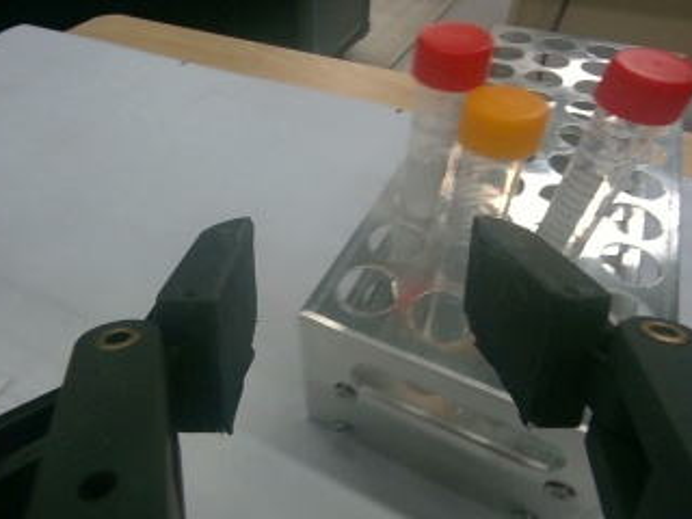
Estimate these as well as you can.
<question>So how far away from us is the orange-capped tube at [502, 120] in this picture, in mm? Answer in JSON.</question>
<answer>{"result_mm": 112}</answer>
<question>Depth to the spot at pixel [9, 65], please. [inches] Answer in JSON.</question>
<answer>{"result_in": 16}</answer>
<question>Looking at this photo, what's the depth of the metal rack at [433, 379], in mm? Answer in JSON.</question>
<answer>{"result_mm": 131}</answer>
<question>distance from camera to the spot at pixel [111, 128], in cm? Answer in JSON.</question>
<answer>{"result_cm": 33}</answer>
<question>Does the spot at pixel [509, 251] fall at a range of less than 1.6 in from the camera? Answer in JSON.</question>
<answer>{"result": false}</answer>
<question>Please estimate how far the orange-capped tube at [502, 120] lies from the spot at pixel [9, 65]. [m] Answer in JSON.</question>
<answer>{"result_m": 0.46}</answer>
